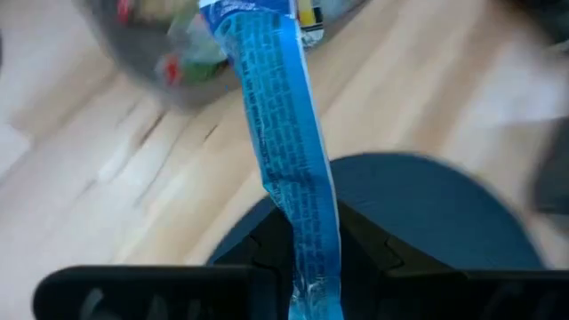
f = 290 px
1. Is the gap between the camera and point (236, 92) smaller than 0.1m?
No.
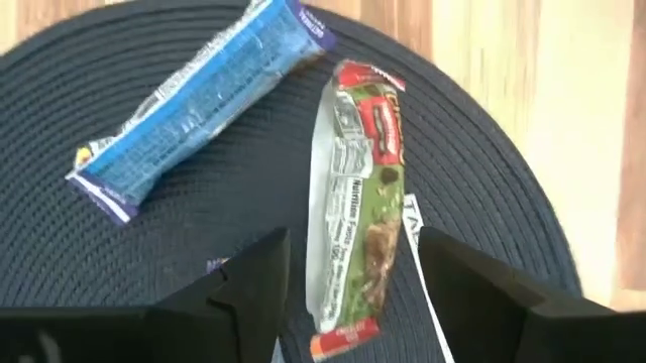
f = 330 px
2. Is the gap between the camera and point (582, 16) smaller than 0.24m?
Yes.
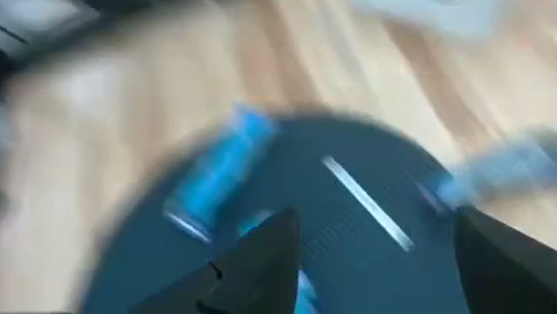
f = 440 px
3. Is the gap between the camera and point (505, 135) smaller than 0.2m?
No.
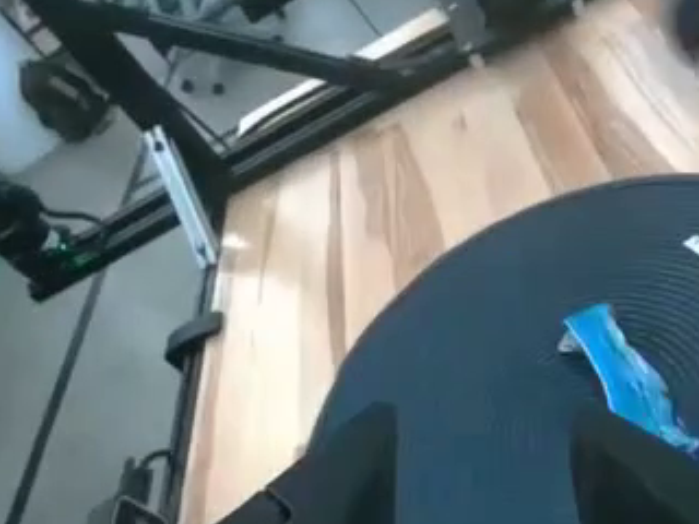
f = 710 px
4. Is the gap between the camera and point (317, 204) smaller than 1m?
Yes.
